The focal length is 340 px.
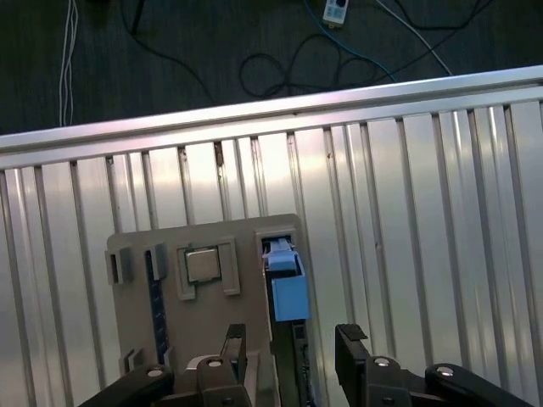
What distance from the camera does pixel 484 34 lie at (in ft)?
3.985

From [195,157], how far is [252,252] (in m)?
0.120

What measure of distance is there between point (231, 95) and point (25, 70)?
76.5 centimetres

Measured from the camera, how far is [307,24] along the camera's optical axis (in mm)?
1207

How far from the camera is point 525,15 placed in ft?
3.983

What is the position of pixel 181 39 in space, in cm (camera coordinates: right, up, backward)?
(-31.9, 61.2, -120.7)

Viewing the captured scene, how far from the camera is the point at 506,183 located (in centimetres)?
36.4

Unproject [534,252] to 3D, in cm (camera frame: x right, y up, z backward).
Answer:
(29.0, -4.8, -36.4)

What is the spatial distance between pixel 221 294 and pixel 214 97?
99.5 centimetres

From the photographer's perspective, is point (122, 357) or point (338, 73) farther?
point (338, 73)

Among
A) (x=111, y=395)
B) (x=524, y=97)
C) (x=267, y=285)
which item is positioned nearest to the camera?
(x=111, y=395)

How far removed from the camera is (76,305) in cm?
36.5

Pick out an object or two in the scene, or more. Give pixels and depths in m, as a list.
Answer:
- processor chip (202, 265): 0.347 m
- disk (288, 295): 0.205 m

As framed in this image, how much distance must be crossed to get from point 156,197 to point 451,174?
0.322 metres

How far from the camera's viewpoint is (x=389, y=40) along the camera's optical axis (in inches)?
47.75

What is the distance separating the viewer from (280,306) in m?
0.205

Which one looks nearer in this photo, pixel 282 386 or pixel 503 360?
pixel 282 386

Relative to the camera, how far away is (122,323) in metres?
0.357
